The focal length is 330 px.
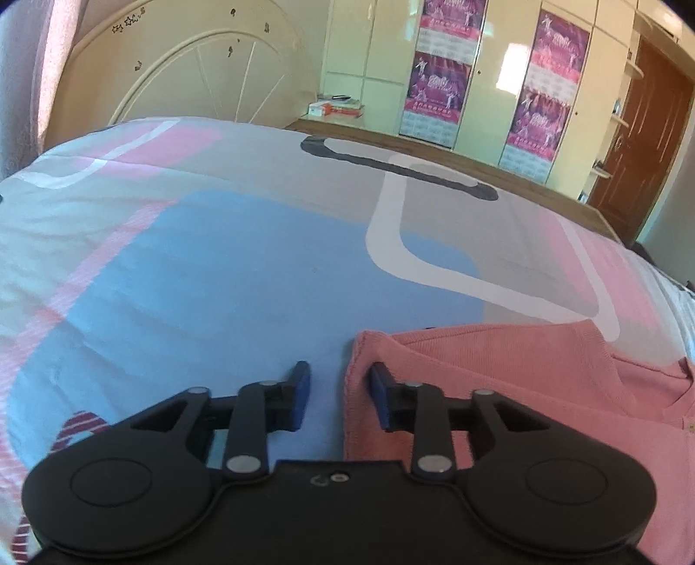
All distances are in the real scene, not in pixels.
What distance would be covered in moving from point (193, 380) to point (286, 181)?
0.706 feet

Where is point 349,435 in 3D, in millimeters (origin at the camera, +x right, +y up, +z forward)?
(4, -61, 132)

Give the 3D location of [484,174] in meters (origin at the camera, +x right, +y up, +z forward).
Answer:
(0.744, 0.616, 1.466)

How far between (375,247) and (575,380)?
6.87 inches

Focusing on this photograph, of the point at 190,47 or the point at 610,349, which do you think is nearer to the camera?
the point at 610,349

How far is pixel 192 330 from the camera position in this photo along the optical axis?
0.167m

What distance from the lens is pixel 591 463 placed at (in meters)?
0.048

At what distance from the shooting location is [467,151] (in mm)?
2011

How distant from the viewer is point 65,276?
0.172 metres

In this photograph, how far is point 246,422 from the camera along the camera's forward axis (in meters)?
0.077

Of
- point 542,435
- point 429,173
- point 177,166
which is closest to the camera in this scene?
point 542,435

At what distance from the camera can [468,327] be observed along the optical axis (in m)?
0.189

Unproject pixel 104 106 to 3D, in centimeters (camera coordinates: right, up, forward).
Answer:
(-56.8, 45.5, 52.5)

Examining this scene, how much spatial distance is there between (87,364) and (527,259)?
34.6 centimetres

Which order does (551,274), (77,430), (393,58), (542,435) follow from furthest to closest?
(393,58), (551,274), (77,430), (542,435)

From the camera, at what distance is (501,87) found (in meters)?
1.627

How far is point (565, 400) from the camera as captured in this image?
155mm

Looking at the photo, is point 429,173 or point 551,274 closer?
point 551,274

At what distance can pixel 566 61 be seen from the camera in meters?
1.313

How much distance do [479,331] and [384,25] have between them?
226.4cm

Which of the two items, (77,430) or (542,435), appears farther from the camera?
(77,430)

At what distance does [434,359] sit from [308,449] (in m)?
0.076

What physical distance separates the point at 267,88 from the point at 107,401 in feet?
5.030
